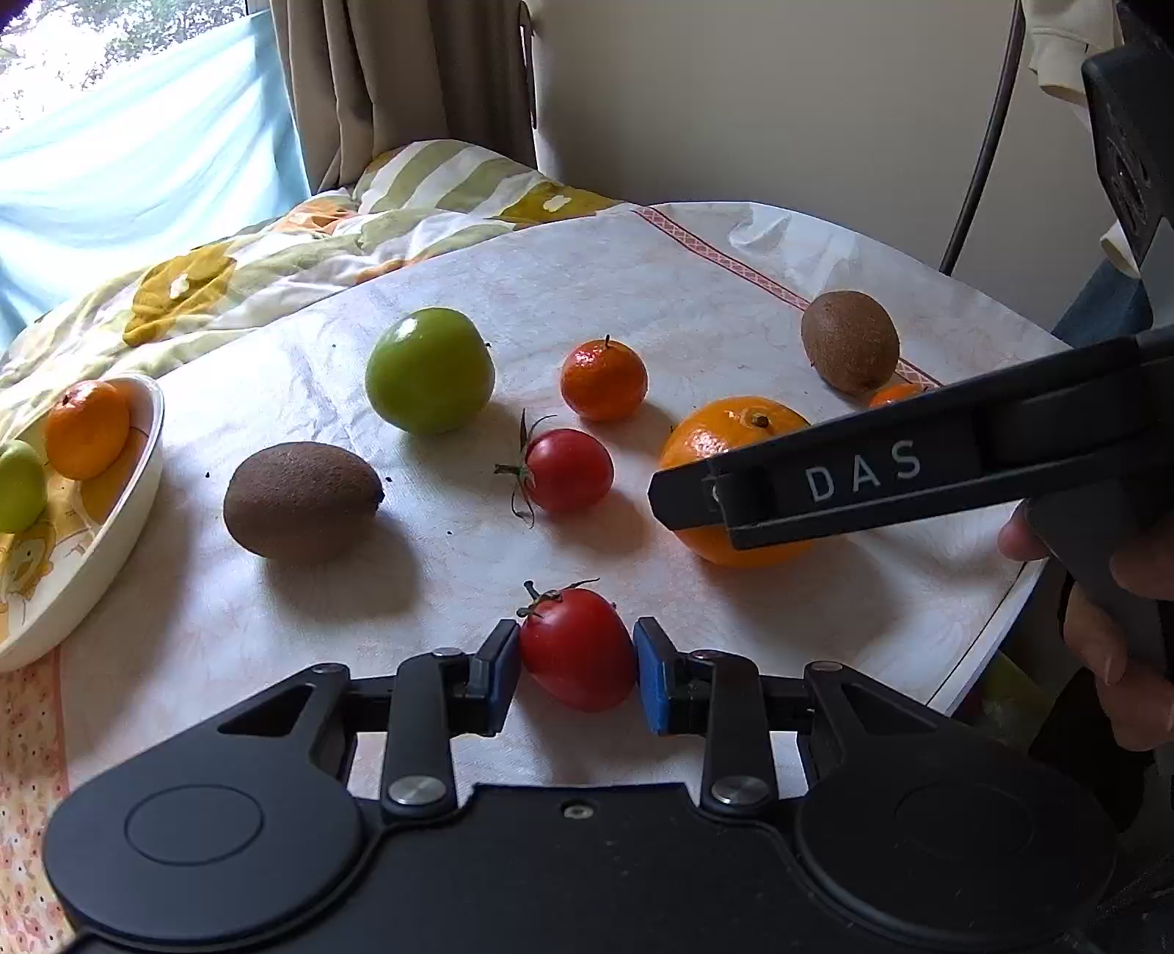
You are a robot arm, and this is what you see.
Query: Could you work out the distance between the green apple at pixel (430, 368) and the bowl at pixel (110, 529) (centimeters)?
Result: 15.1
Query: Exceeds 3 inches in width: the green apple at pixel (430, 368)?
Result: No
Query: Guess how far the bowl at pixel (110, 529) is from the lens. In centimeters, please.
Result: 15.9
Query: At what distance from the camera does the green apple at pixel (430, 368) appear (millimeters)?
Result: 209
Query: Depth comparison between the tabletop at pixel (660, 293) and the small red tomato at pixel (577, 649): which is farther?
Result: tabletop
